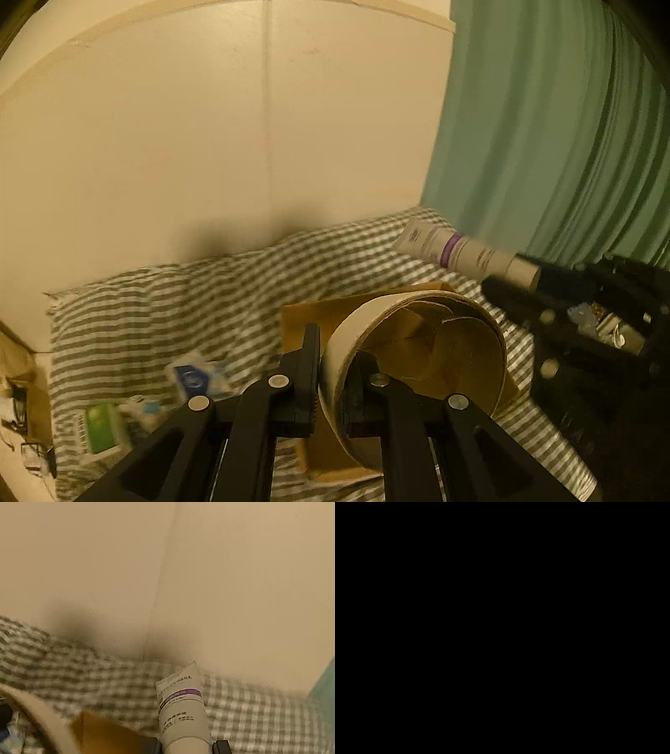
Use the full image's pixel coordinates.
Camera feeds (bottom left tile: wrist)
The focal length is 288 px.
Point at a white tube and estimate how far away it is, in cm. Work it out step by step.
Pixel: (183, 728)
Edge pixels: (159, 736), (209, 728)
Size in the image = √((209 - 159)² + (736 - 728)²) = 51 px
Real size ≈ 2.4 cm
Depth = focal length · real size / size in the image = 288 · 2.4 / 51 = 13.6 cm
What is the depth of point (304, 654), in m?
0.468
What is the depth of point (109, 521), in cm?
36.1
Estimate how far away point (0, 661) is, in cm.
41.6
